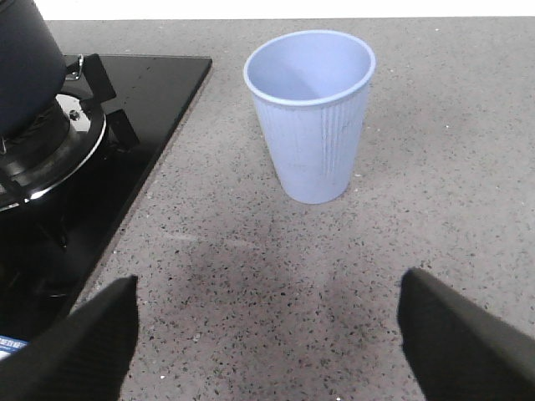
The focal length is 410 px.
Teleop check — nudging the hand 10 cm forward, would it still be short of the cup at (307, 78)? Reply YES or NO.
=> YES
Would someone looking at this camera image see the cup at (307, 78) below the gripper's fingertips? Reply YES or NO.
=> NO.
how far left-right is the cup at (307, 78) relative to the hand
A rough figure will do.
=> 3 cm right, approximately.
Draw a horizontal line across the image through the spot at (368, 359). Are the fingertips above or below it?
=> The fingertips appear above the spot at (368, 359) in the image.
